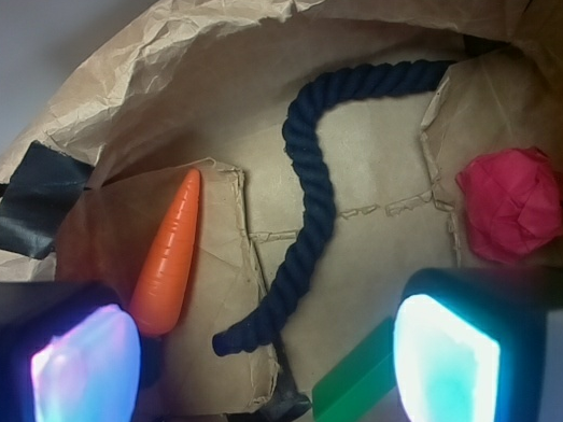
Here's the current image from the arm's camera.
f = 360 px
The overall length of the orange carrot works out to 3.9 inches.
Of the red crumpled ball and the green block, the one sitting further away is the green block.
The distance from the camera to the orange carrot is 7.8 inches.
